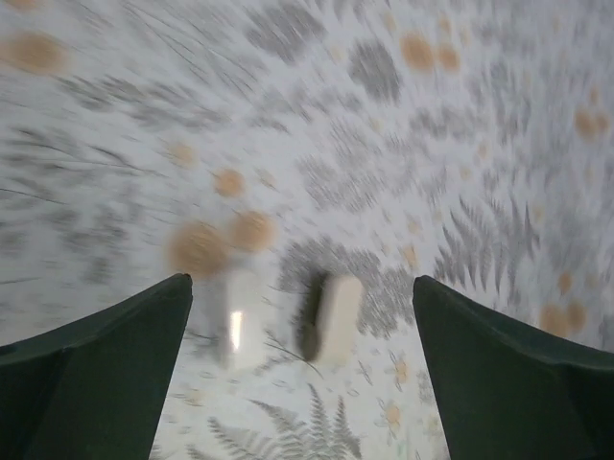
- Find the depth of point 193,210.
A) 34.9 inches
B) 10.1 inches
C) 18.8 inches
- B) 10.1 inches
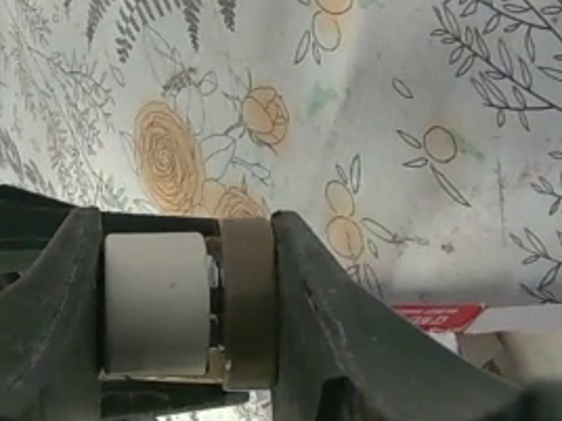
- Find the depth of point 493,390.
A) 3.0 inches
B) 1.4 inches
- A) 3.0 inches
